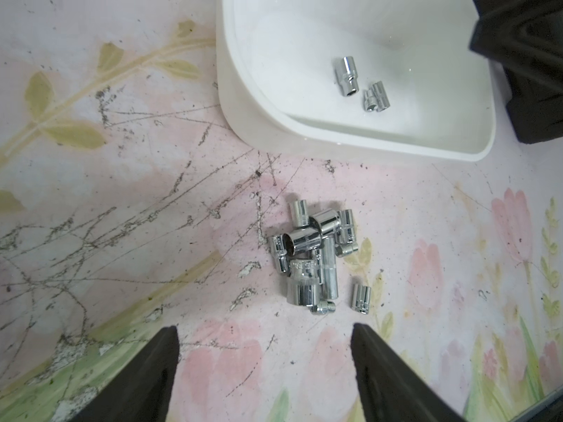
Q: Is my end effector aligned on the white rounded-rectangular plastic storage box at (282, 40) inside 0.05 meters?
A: no
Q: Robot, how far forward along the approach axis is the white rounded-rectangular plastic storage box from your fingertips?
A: about 0.175 meters
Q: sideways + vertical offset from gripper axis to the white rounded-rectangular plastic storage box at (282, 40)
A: right 0.014 meters, then up 0.115 meters
